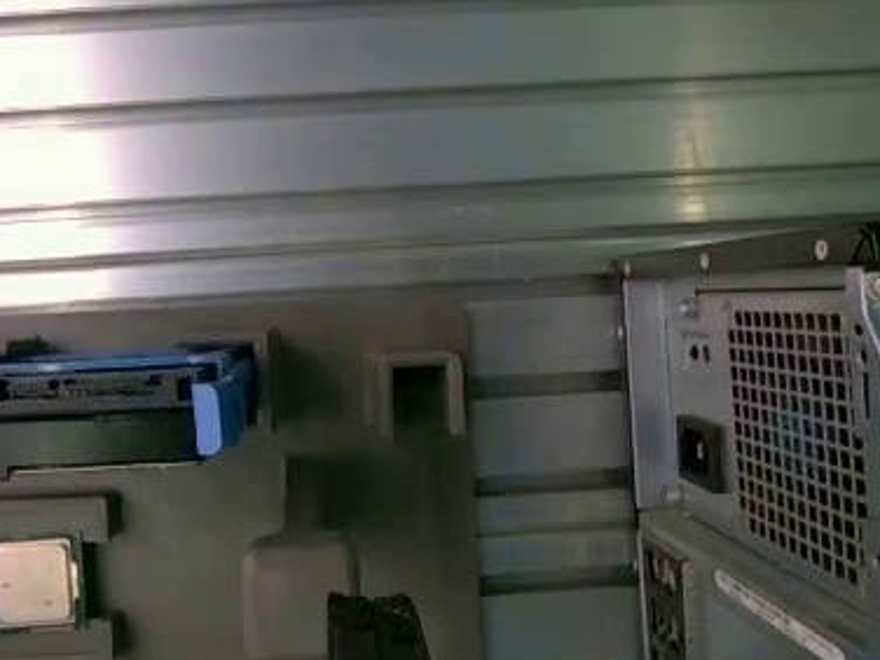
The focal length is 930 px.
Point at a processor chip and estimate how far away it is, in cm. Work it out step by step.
Location: (33, 574)
Edge pixels: (31, 541), (38, 625)
Apparent size = sqrt((38 - 31)**2 + (625 - 541)**2) = 84 px
Physical size ~ 3.2 cm
Distance from the camera = focal length * physical size / apparent size = 930 * 3.2 / 84 = 35.4 cm
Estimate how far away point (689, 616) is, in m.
0.317
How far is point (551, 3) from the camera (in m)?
0.381
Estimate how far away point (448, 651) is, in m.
0.366
